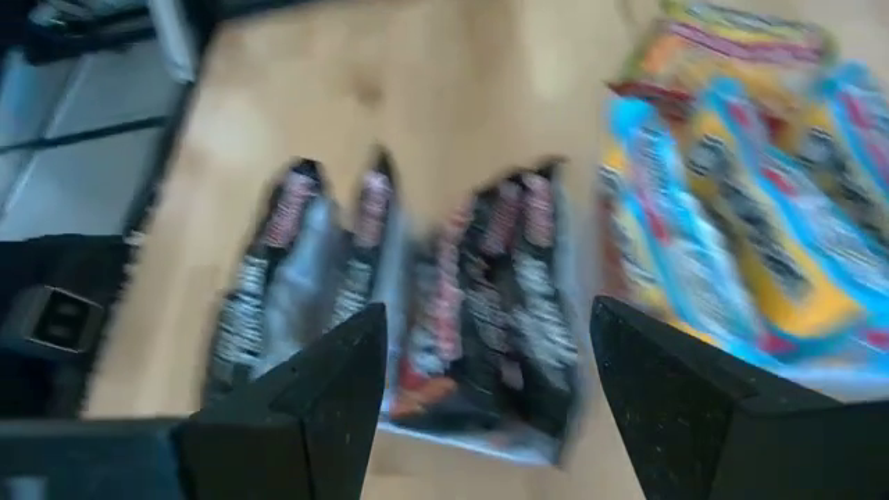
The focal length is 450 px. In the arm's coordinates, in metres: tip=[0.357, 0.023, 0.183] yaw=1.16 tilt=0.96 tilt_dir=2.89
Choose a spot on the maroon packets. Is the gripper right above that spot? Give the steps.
Maroon packets: pixel (472, 290)
Where the gripper would land: (517, 408)
Offset right in the image: about -0.015 m
Offset up in the image: about 0.052 m
Image right, in the arm's axes = (cos(yaw), sin(yaw)) = (cos(1.16), sin(1.16)) = (0.399, 0.917)
Image up, in the arm's axes = (-sin(yaw), cos(yaw)) = (-0.917, 0.399)
Move = offset right * image right + offset up * image up = -0.015 * (0.399, 0.917) + 0.052 * (-0.917, 0.399) = (-0.054, 0.007) m
New position = tip + move = (0.357, 0.023) + (-0.054, 0.007) = (0.303, 0.030) m
Length of the move = sqrt((-0.054)^2 + 0.007^2) = 0.054 m
Lined up (within 0.02 m)? 0.054 >= 0.02, so no
